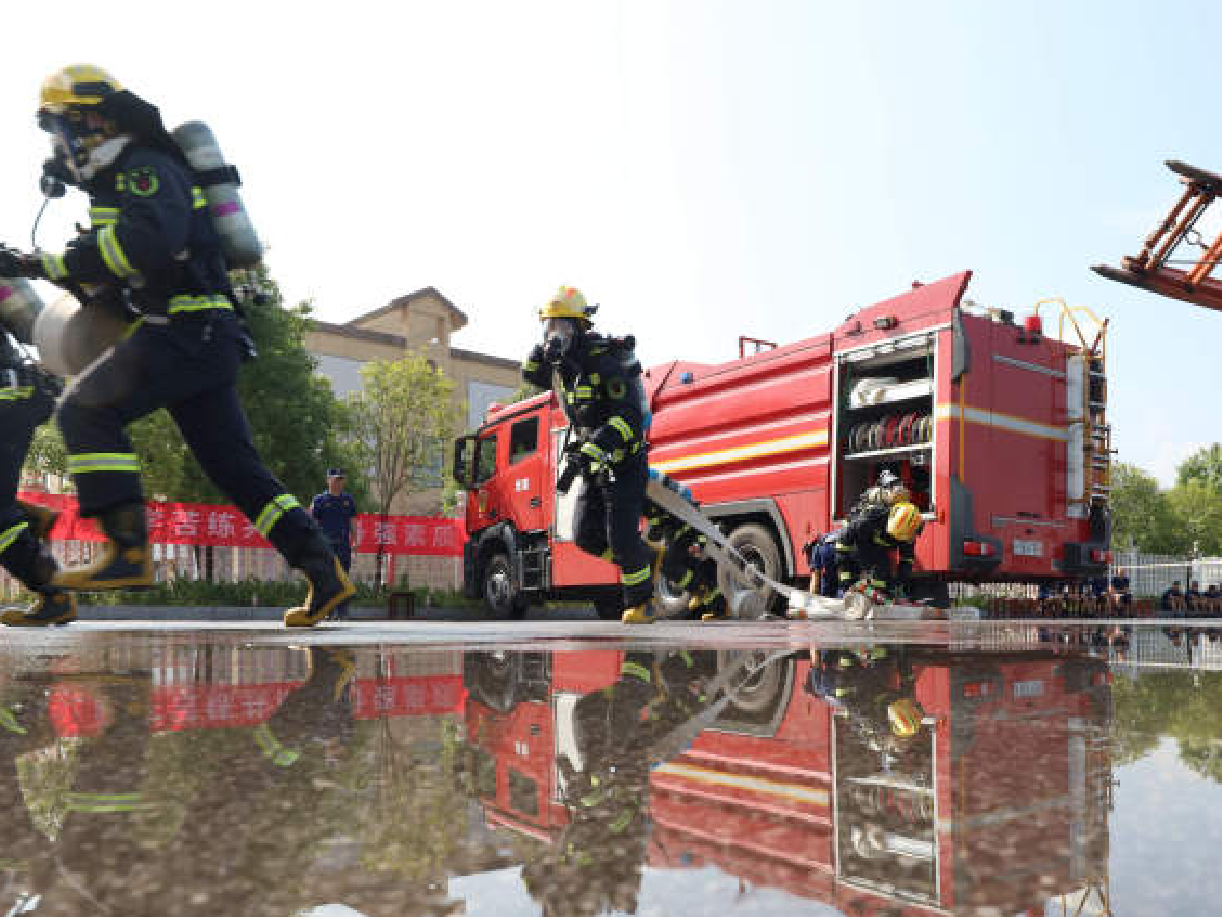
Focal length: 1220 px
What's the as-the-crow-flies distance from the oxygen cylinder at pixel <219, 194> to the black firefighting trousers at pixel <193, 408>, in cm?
approximately 65.3 centimeters
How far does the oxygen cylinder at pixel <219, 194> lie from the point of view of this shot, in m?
approximately 3.678 meters
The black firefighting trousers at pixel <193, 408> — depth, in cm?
approximately 376.1 centimeters
